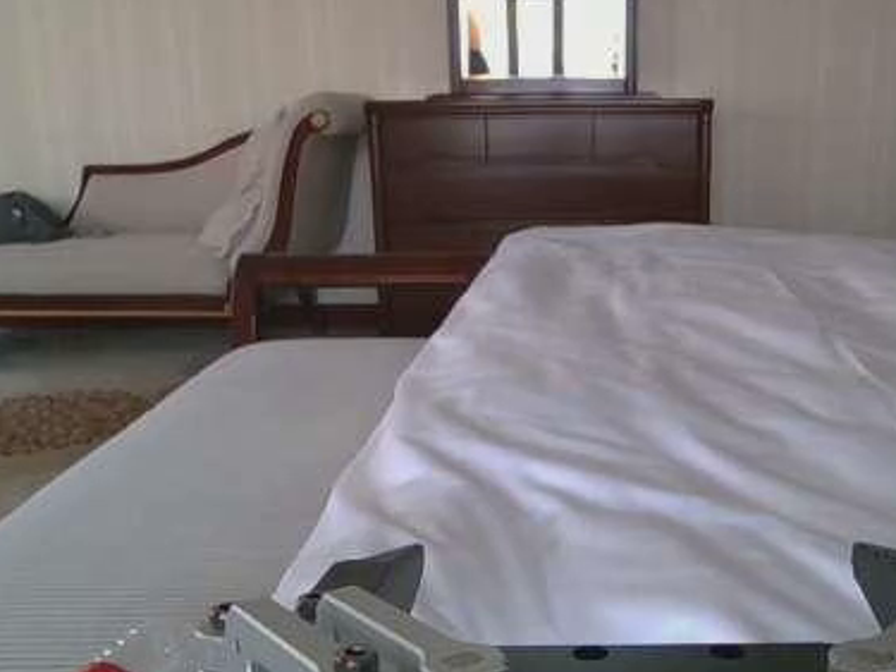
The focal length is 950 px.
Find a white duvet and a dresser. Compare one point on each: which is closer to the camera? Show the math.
White duvet: at (651, 429), depth ~ 69.8 cm
Dresser: at (471, 168), depth ~ 319.7 cm
Depths: 69.8 < 319.7
Closer: white duvet
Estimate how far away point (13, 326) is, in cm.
354.4
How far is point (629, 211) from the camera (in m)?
3.23
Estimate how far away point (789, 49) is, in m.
3.56
